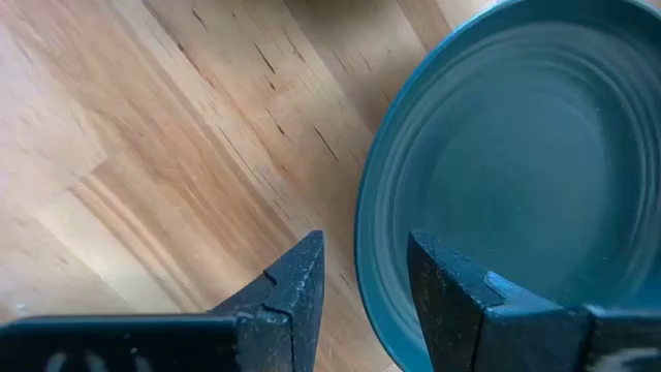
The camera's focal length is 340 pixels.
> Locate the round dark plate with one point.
x=506, y=176
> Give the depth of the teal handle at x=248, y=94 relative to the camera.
I can't see the teal handle here.
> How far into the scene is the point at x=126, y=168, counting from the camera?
around 140 mm
